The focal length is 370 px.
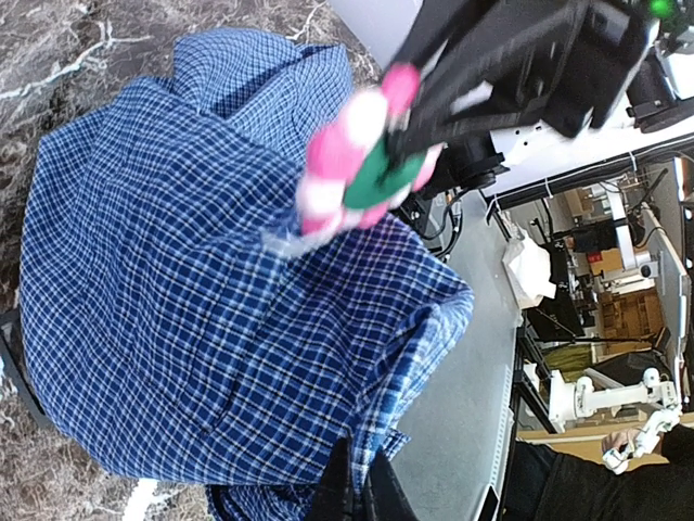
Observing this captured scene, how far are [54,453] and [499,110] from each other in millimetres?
305

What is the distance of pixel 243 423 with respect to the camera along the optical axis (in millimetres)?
125

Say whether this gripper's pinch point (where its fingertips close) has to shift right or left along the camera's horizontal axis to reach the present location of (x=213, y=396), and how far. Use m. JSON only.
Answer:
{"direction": "left", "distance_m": 0.052}

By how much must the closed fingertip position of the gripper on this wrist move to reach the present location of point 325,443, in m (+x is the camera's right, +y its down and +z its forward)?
(-0.007, 0.006, 0.019)

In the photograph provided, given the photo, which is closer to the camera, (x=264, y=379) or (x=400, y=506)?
(x=400, y=506)

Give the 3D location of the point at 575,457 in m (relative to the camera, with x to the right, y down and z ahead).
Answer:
(0.631, 0.536, 0.767)

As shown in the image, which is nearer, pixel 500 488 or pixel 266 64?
pixel 266 64

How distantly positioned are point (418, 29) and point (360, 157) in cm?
5.2

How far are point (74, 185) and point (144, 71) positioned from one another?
0.463 ft

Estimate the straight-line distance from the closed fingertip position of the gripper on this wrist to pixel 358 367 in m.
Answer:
0.035

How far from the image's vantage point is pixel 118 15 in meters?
0.251

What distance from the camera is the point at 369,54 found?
1.884 ft

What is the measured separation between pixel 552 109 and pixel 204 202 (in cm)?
16.2

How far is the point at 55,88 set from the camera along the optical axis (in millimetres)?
206

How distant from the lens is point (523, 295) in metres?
0.808

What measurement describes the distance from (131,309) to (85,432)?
0.234 feet

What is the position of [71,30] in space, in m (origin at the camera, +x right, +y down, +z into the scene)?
(-0.228, -0.192, 0.215)

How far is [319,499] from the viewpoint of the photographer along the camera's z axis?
0.066 m

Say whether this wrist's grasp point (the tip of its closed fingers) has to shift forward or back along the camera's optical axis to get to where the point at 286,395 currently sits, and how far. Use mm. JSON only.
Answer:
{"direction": "forward", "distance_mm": 32}

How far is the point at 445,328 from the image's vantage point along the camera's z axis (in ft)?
0.386

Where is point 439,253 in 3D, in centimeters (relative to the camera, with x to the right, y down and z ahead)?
(15.4, -0.8, 57.0)

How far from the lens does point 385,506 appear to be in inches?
2.52

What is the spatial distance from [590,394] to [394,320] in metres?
1.038

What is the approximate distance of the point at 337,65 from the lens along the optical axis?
0.376m

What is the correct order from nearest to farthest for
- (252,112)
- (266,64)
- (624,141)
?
(252,112) < (266,64) < (624,141)

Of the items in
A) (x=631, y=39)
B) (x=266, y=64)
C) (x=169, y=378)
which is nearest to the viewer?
(x=631, y=39)

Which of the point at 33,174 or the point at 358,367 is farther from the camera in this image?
the point at 33,174
